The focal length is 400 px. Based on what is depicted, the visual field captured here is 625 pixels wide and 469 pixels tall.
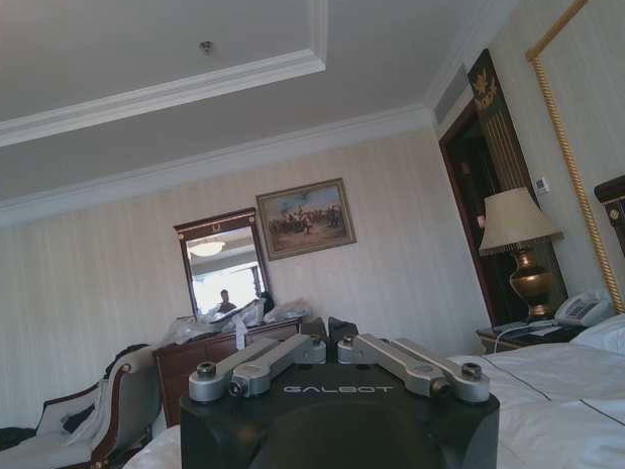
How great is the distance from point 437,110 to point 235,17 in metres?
2.05

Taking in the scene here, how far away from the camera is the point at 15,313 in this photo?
3.52 meters

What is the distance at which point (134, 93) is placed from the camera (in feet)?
8.82

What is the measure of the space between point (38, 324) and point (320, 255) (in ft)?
8.64

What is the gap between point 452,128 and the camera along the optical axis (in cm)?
331.8

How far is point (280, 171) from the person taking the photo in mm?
3688

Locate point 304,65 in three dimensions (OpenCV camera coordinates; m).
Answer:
(-0.057, -1.177, 2.753)

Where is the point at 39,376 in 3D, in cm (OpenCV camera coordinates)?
(-242.6, 126.4, 342.6)

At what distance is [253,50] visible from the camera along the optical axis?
2581 mm

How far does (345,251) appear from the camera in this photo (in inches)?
140.64

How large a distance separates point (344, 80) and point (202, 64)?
105.1cm

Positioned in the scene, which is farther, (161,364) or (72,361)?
(72,361)

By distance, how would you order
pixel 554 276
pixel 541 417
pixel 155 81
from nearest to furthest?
pixel 541 417
pixel 554 276
pixel 155 81

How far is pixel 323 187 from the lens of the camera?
3.66 m

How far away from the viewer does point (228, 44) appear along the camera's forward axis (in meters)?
2.46

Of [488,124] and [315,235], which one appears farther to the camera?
[315,235]

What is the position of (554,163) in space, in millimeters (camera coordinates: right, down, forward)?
(1320, -388, 2165)

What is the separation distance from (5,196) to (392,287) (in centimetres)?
355.7

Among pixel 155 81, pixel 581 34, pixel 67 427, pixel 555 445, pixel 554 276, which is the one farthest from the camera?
pixel 67 427

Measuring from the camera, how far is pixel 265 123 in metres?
3.35

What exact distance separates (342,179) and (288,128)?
67.3cm

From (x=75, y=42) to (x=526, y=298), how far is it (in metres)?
2.87

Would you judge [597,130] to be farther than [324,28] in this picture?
No
